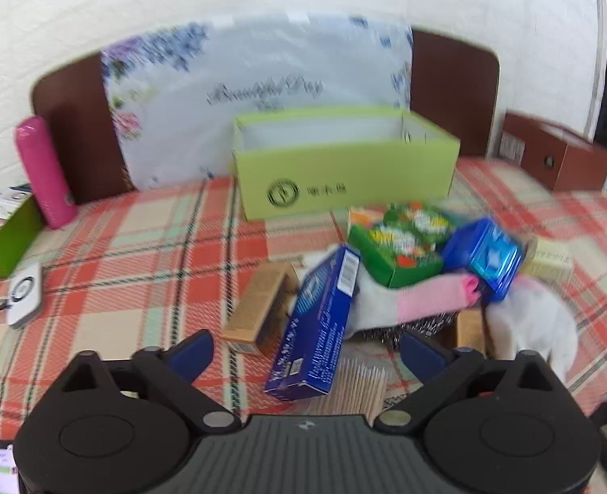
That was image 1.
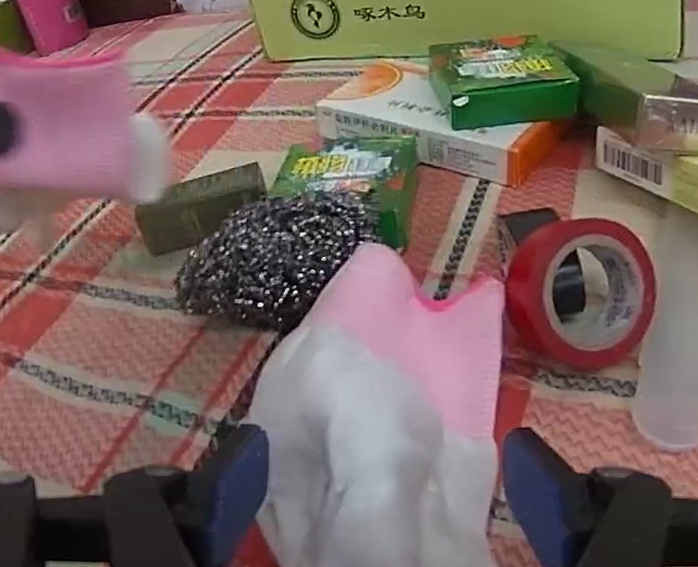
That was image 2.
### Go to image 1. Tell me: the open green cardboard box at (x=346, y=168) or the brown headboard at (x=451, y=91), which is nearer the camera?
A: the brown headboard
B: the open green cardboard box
B

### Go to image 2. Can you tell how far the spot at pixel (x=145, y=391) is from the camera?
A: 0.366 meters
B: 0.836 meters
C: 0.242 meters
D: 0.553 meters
C

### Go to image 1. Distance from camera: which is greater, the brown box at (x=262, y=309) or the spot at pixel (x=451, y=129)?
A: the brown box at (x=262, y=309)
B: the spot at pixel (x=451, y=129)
B

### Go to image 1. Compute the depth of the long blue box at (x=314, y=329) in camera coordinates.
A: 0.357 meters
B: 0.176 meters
B

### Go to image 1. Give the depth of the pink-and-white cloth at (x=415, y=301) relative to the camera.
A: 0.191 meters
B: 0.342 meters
A

